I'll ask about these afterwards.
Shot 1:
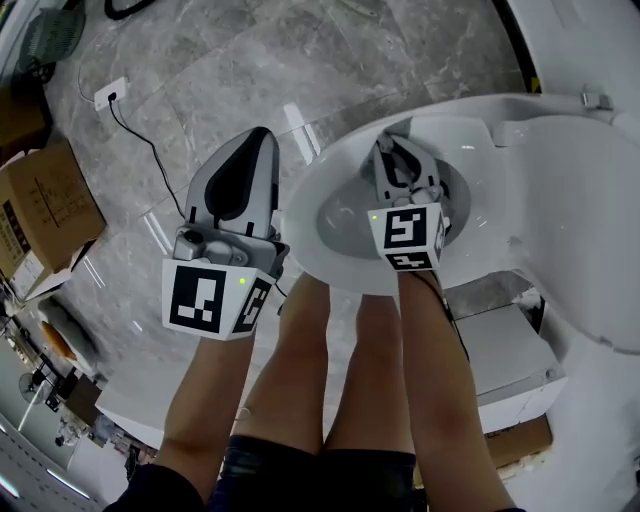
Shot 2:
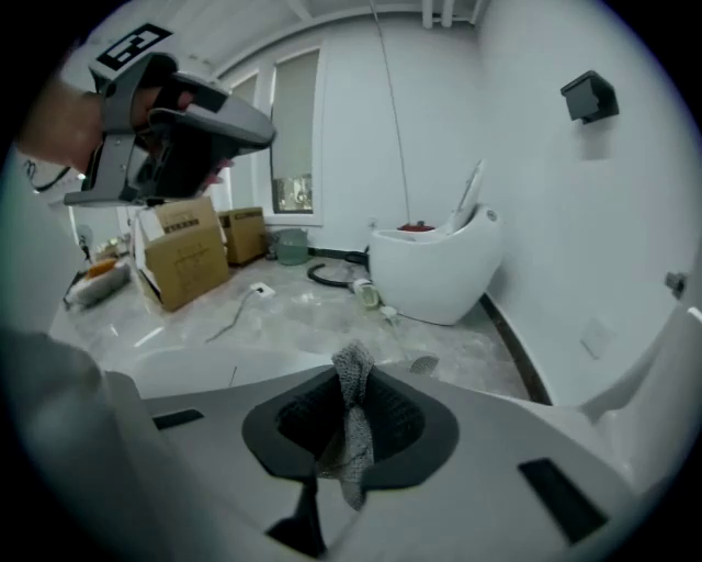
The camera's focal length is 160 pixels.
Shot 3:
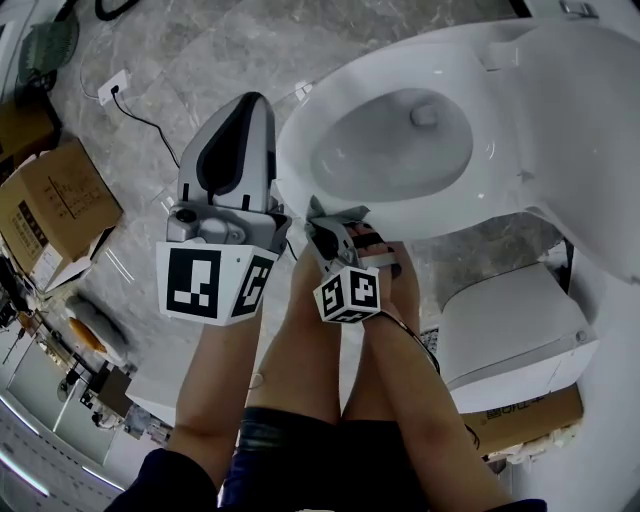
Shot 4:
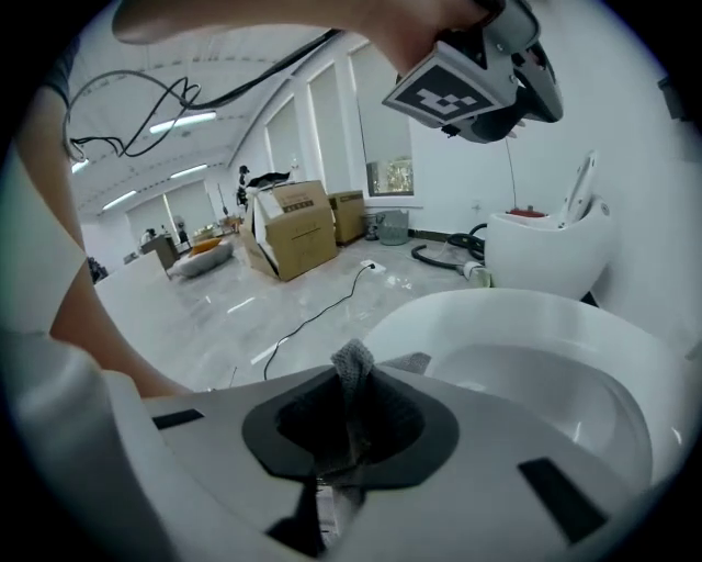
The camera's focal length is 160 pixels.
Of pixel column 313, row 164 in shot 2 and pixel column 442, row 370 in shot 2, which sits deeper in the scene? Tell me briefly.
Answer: The farther one is pixel column 313, row 164 in shot 2.
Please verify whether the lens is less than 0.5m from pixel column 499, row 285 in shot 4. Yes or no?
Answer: No
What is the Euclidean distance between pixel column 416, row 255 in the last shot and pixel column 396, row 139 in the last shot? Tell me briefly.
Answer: 1.488m or so.
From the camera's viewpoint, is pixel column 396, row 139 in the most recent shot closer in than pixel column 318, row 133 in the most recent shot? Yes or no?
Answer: Yes
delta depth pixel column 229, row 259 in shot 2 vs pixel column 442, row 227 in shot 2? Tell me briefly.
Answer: Just about 0.514m.
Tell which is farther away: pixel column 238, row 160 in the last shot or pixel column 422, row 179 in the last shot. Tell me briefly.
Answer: Pixel column 238, row 160 in the last shot is farther.
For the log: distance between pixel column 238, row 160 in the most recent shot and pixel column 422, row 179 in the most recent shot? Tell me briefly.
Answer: Looks like 6.528m.
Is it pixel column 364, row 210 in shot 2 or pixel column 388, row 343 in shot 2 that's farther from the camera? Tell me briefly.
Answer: The more distant is pixel column 364, row 210 in shot 2.
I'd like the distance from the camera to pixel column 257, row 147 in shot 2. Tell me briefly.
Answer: It's 0.115m away.
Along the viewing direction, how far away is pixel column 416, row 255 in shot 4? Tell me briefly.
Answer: Roughly 1.335m.
